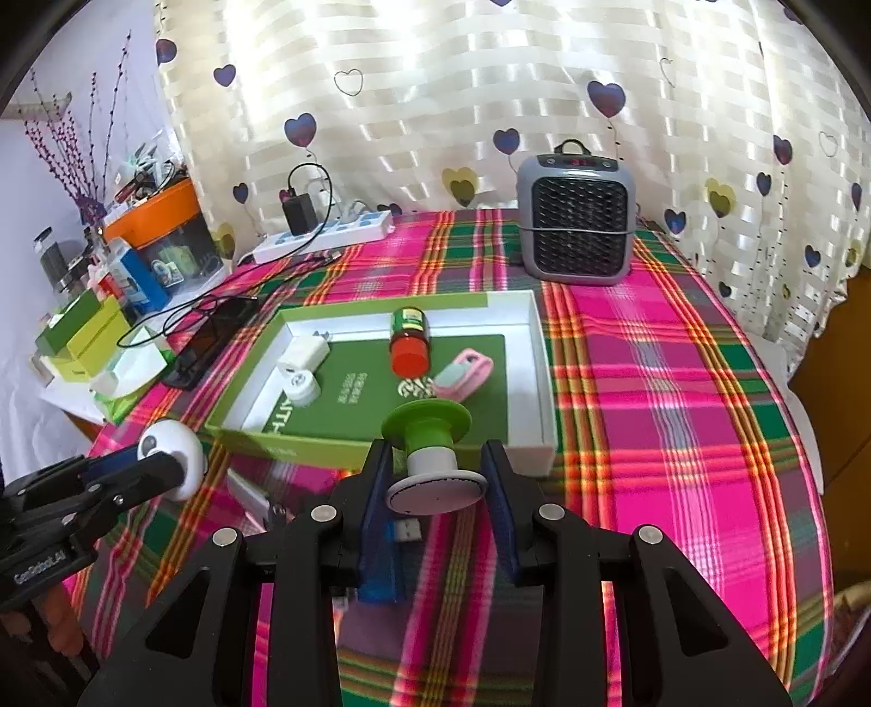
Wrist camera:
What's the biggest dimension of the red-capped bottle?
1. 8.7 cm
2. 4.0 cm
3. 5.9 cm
3
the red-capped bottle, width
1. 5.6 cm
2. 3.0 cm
2
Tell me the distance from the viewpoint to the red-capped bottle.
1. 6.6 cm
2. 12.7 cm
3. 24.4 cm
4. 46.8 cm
3
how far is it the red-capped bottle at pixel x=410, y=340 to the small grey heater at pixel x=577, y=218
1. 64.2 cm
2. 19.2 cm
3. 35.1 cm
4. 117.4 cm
2
